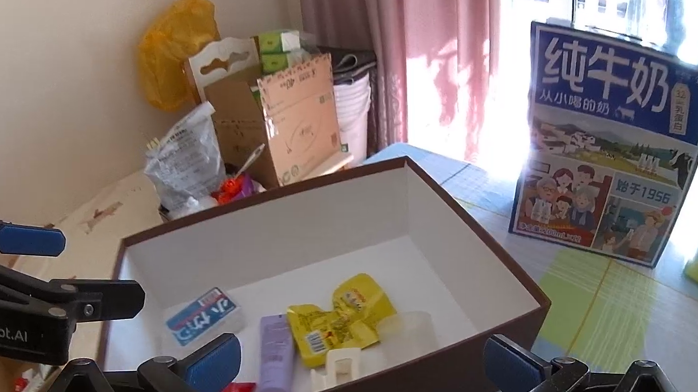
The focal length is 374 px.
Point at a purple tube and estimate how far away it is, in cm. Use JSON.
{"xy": [276, 356], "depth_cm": 33.5}
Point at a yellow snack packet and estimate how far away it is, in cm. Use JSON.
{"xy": [339, 319], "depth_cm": 37.2}
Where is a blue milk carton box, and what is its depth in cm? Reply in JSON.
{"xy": [611, 143], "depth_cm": 33.4}
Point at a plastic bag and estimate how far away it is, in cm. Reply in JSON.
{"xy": [184, 173], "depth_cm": 106.3}
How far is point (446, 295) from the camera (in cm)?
40.6
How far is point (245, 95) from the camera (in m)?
1.035
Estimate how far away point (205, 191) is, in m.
1.088
